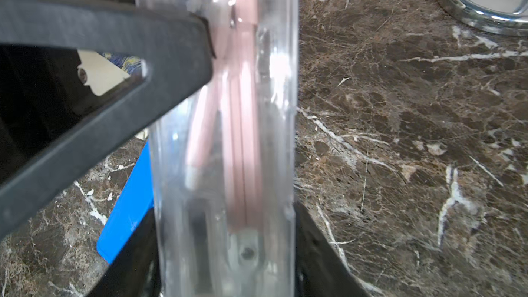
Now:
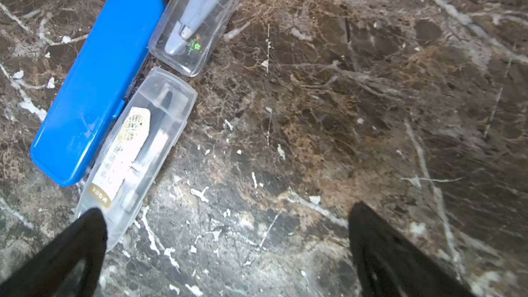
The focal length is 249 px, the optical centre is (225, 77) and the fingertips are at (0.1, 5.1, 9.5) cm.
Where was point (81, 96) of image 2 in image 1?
[128, 205]
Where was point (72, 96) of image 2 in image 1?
[123, 205]
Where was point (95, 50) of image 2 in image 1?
[138, 176]
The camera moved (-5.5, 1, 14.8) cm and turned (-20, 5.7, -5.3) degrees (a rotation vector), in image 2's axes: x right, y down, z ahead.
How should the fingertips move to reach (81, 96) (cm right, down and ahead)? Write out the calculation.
In image 1: (128, 205)
Lens distortion: small
Corrected for the turn = (128, 205) rotated by (20, -5.7, 5.3) degrees = (103, 102)
Disparity in x = 103 - 81 = 22 px
Pixels from centre = 103 - 225 = -122 px
Depth = (focal length × move right - pixels from centre × move ahead) / disparity = (249 × (-5.5) - (-122) × 14.8) / 22 = (-1369.5 - (-1805.6)) / 22 = 436.1 / 22 = 19.8 cm
Right of the camera = (x - centre x) × depth / focal length = (81 - 225) × 19.8 / 249 = -11.5 cm
Down from the camera = (y - centre y) × depth / focal length = (96 - 77) × 19.8 / 249 = 1.5 cm
Offset = (right, down, depth) - fingertips = (-11.5, 1.5, 19.8) - (0.1, 5.1, 9.5) = (-11.6, -3.6, 10.3) cm
If I closed now, would that point be between the fingertips? no
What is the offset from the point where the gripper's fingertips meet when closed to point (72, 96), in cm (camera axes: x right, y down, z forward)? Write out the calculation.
In image 1: (123, 205)
Lens distortion: small, but non-square pixels can throw off triangulation
Estimated depth ≈ 19.9 cm
Right of the camera = (x - centre x) × depth / focal length = (72 - 225) × 19.9 / 249 = -12.2 cm
Down from the camera = (y - centre y) × depth / focal length = (96 - 77) × 19.9 / 249 = 1.5 cm
Offset = (right, down, depth) - fingertips = (-12.2, 1.5, 19.9) - (0.1, 5.1, 9.5) = (-12.3, -3.6, 10.4) cm
If I closed now, would that point be between the fingertips? no
